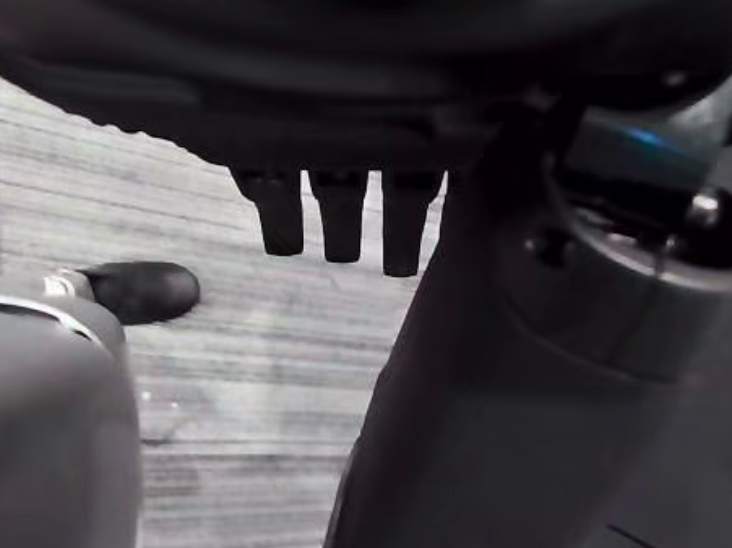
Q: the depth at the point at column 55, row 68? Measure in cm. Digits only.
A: 5.8
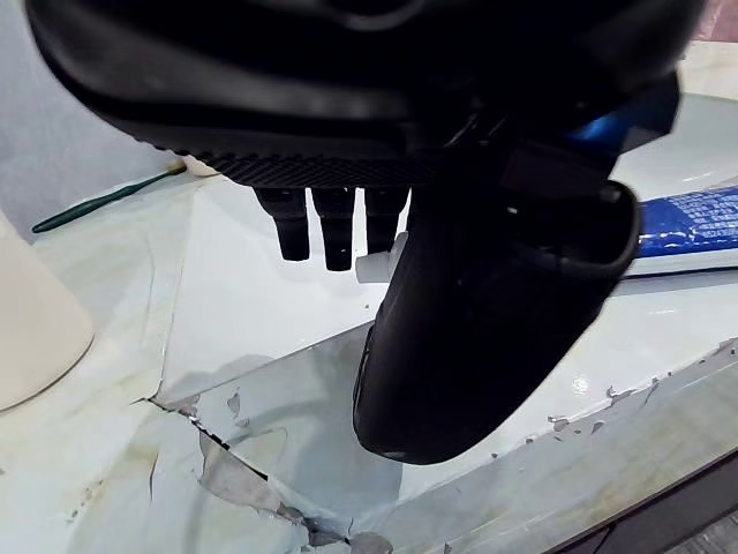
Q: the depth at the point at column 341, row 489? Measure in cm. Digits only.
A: 10.6
